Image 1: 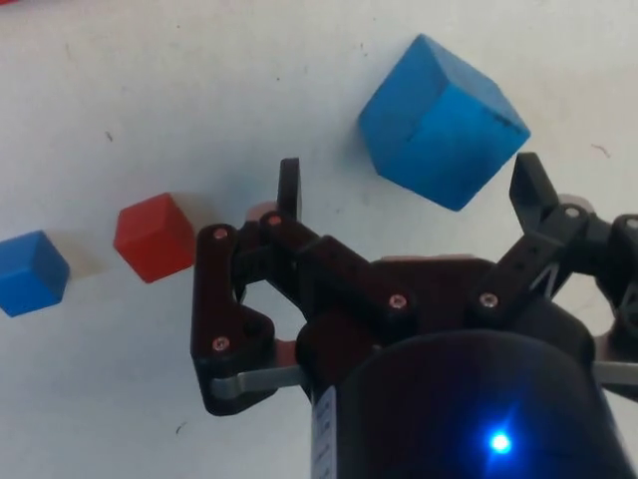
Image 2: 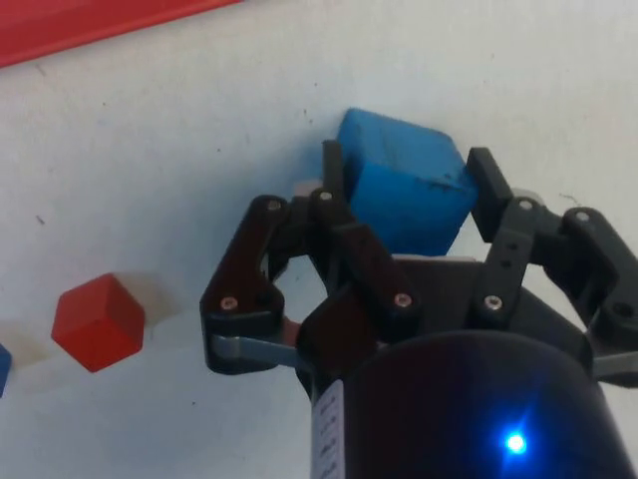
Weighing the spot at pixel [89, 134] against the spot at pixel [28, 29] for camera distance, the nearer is the spot at pixel [28, 29].
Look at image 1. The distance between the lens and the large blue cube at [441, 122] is 24.4 centimeters.
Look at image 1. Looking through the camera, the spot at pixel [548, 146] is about 32.6 centimeters away.
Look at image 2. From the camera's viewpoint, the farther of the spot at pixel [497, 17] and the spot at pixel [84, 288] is the spot at pixel [84, 288].
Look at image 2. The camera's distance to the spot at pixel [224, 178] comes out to 27.1 centimeters.
